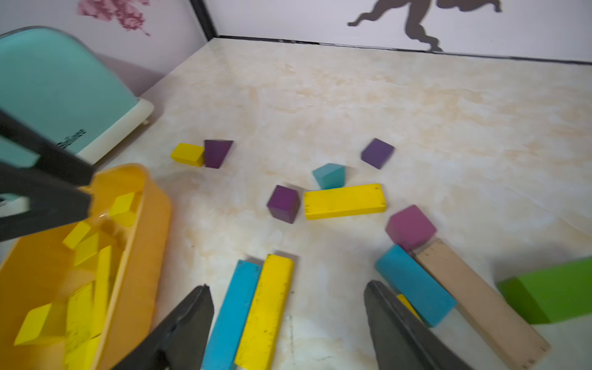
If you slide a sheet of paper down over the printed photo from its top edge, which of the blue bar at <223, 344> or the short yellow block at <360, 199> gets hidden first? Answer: the short yellow block
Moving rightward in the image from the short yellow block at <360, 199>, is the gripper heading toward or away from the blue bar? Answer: away from
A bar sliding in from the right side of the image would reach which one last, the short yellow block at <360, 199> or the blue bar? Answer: the blue bar
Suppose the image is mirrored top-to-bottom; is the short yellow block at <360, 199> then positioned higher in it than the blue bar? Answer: no
